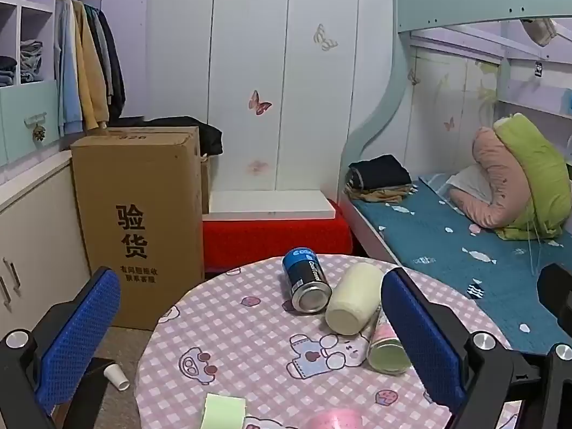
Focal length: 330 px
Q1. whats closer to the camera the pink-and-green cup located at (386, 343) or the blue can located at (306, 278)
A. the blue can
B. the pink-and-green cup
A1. B.

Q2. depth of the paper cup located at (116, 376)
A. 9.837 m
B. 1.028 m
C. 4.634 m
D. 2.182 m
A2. B.

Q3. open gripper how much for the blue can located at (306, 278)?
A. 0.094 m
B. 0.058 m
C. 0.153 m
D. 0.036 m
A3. B.

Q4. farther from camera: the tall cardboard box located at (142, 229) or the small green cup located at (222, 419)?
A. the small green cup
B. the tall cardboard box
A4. B.

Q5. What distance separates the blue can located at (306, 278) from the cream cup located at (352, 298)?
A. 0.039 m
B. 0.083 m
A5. B.

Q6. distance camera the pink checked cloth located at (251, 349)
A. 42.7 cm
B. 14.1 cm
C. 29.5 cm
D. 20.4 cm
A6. A.

